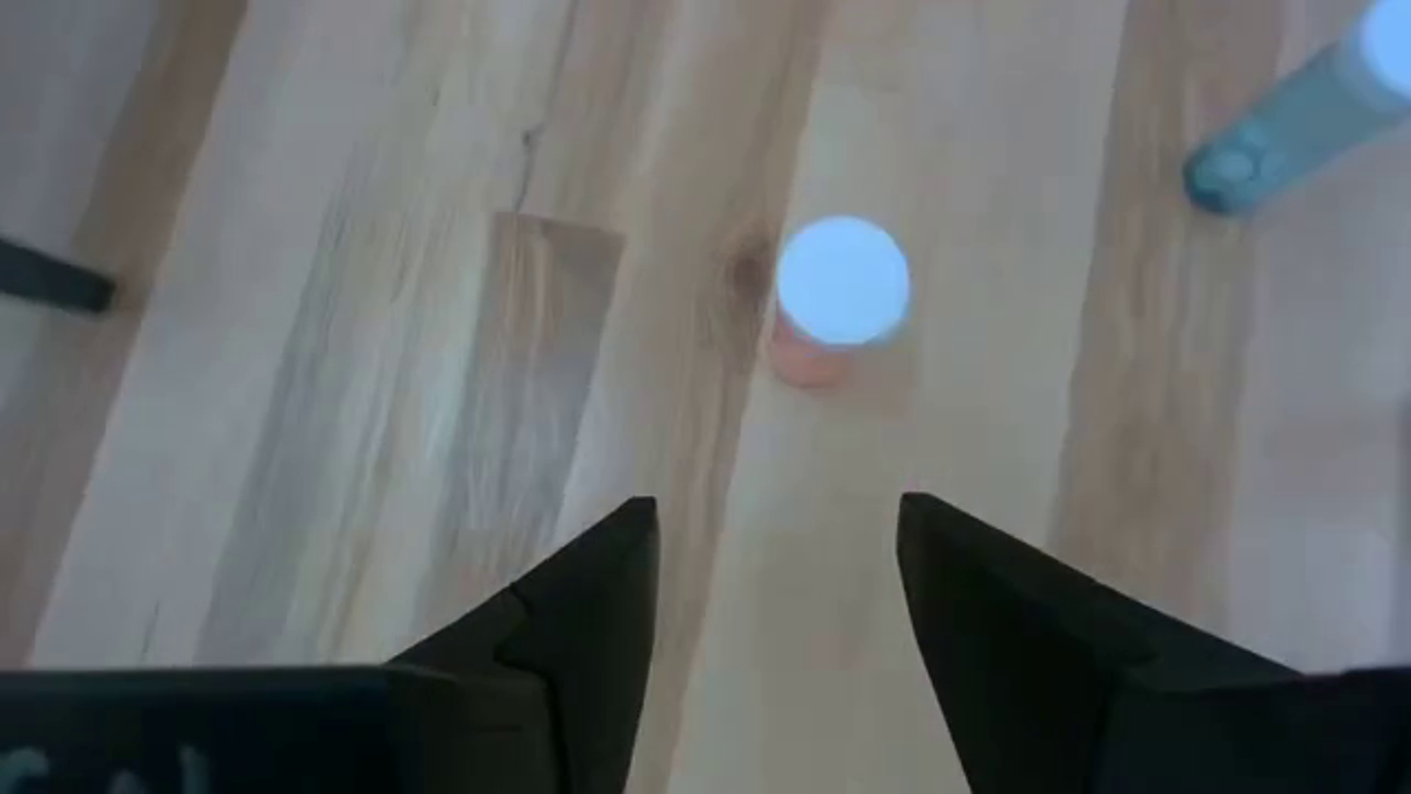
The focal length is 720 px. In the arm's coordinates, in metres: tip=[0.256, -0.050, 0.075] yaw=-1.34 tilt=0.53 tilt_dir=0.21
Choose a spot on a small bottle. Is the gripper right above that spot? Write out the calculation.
Small bottle: pixel (1339, 100)
Where the gripper would land: (747, 532)
Error right in the picture ≈ 0.127 m
Error up in the picture ≈ 0.091 m
Picture right, in the arm's axes = (cos(yaw), sin(yaw)) = (cos(-1.34), sin(-1.34)) = (0.229, -0.973)
Picture up, in the arm's axes = (-sin(yaw), cos(yaw)) = (0.973, 0.229)
Move = error right · picture right + error up · picture up = 0.127 · (0.229, -0.973) + 0.091 · (0.973, 0.229) = (0.118, -0.103) m
New position = tip + move = (0.256, -0.050) + (0.118, -0.103) = (0.374, -0.153) m
Distance to move = √(0.118² + (-0.103)²) = 0.157 m
Lined up (within 0.02 m)? 0.157 ≥ 0.02, so no
